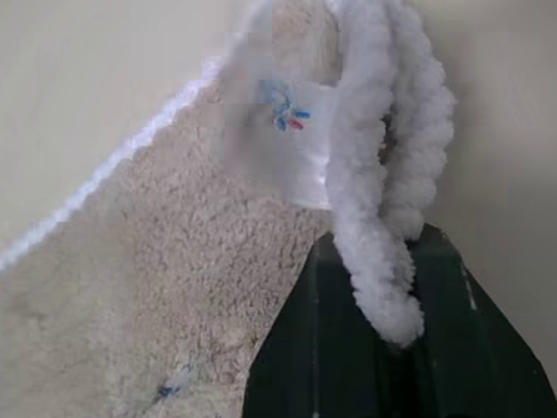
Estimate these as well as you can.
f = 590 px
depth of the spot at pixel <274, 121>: 11.5 centimetres
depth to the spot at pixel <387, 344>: 6.6 centimetres
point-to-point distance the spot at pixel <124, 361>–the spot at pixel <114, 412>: 1.2 centimetres
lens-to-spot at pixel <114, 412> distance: 13.5 centimetres
